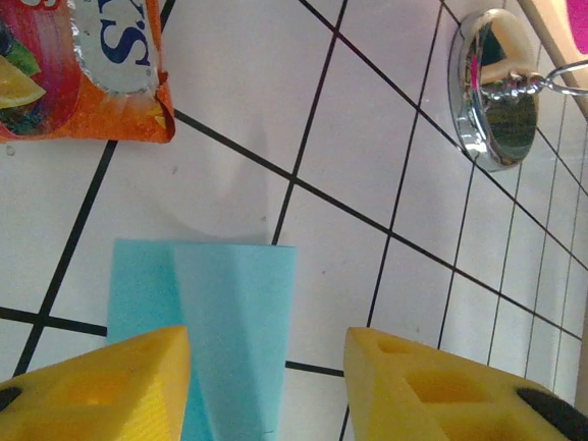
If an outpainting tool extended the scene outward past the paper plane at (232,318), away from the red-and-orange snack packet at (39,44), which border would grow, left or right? Right.
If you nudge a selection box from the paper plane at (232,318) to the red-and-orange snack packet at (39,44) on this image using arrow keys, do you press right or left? Left.
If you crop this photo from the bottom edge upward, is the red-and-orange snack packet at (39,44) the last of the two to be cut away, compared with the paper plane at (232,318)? Yes.
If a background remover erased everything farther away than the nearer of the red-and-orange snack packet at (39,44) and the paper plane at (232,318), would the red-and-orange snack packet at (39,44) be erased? No.
